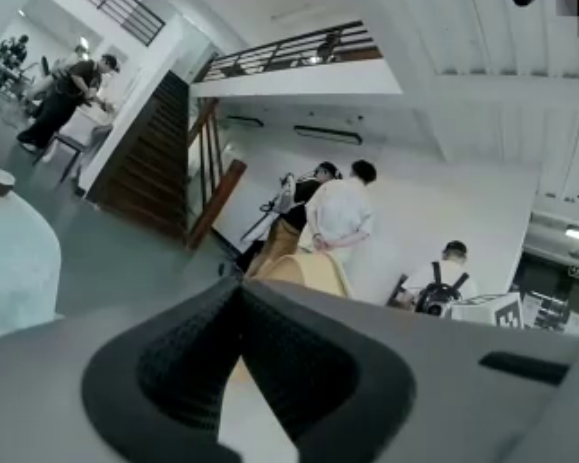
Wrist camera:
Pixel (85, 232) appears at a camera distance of 186 centimeters.
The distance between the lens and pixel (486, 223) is 255 centimeters.
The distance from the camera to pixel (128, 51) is 419 centimeters.
